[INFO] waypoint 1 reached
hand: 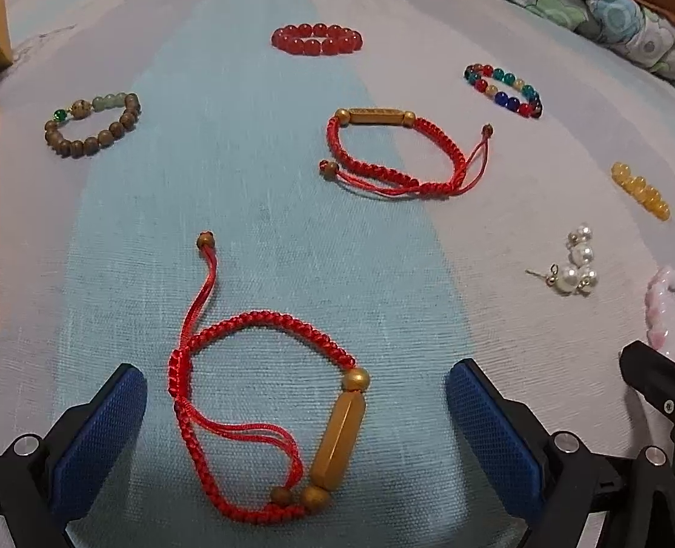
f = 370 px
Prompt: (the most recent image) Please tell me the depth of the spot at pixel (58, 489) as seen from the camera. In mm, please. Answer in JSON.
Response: {"answer_mm": 49}

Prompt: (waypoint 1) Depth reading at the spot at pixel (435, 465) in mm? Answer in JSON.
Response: {"answer_mm": 96}

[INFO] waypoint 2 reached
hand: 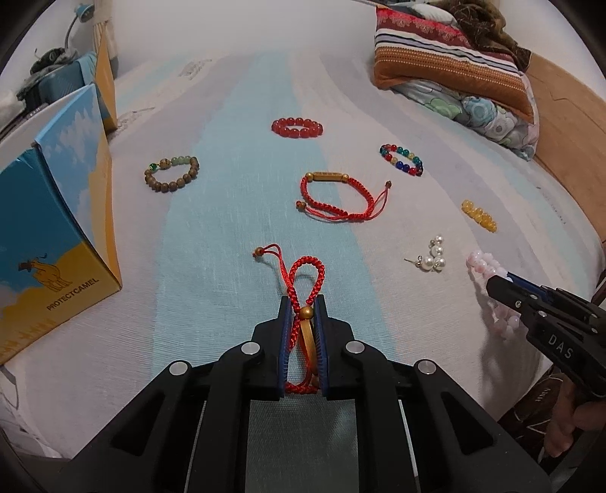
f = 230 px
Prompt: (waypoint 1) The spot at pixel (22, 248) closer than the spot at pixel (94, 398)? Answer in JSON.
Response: {"answer": false}

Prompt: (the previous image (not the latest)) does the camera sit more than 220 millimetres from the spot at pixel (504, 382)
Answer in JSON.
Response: {"answer": false}

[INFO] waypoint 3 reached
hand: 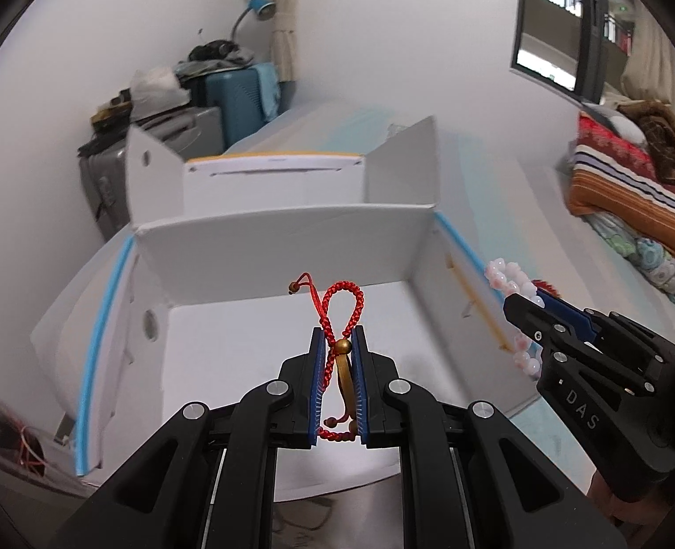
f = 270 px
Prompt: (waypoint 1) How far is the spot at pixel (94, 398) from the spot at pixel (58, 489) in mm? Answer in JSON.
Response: {"answer_mm": 31}

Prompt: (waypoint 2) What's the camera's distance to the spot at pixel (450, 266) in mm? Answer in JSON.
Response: {"answer_mm": 171}

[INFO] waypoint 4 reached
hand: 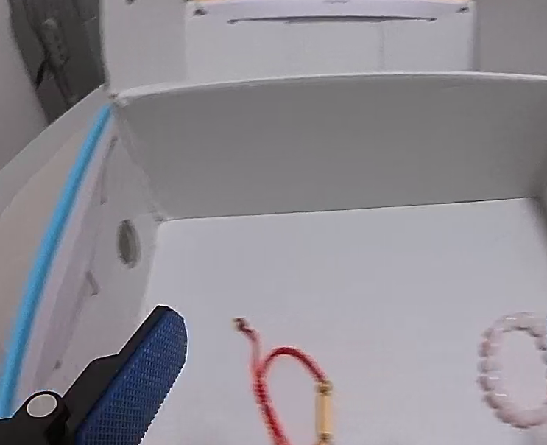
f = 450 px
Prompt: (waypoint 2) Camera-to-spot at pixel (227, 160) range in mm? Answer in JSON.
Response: {"answer_mm": 224}

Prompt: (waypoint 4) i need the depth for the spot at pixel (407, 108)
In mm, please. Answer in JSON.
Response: {"answer_mm": 286}

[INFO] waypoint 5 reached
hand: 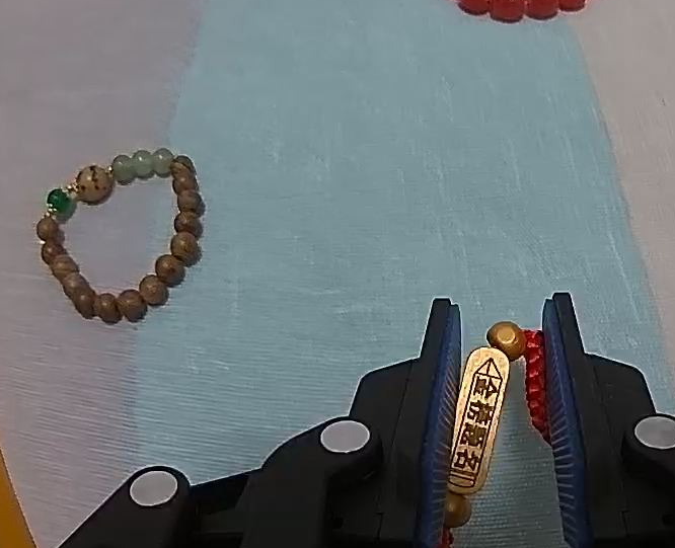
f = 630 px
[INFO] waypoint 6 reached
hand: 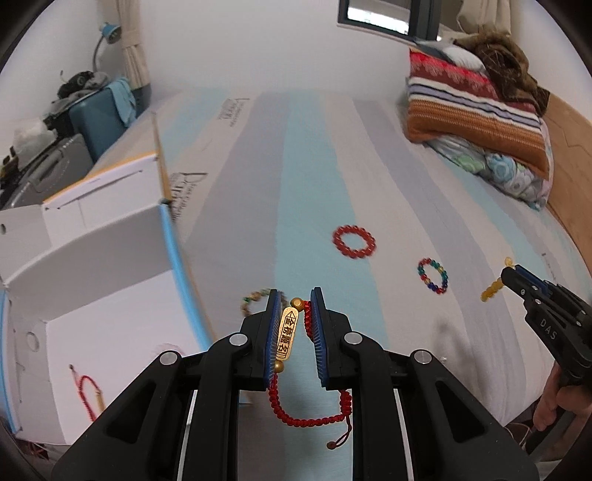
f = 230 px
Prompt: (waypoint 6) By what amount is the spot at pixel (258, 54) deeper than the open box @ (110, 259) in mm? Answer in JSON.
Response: {"answer_mm": 555}

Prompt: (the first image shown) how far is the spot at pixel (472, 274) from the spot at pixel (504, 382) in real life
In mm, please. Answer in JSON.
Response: {"answer_mm": 42}

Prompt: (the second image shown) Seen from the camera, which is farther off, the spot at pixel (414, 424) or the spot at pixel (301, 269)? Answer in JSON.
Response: {"answer": "spot at pixel (301, 269)"}

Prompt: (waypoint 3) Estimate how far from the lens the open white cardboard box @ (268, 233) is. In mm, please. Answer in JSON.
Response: {"answer_mm": 265}

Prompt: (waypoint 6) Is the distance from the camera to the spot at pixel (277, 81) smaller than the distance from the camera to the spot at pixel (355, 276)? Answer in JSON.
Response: {"answer": false}

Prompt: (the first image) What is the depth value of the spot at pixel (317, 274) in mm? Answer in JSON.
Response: {"answer_mm": 126}

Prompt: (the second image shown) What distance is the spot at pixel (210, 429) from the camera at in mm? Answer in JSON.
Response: {"answer_mm": 41}

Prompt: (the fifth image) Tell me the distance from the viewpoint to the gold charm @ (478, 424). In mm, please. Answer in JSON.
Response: {"answer_mm": 109}

